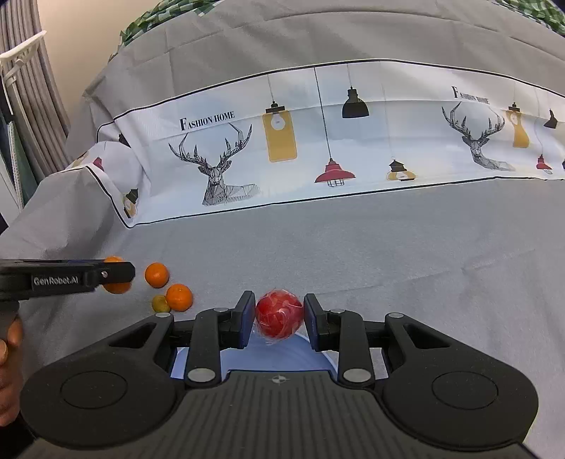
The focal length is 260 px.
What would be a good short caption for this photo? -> Gripper holding a shiny red round item
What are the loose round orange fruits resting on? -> The gray cloth
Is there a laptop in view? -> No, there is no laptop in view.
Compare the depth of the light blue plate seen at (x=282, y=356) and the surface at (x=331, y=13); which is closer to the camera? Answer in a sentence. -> In the comparison between the light blue plate seen at (x=282, y=356) and the surface at (x=331, y=13), the closer to the camera is the light blue plate seen at (x=282, y=356).
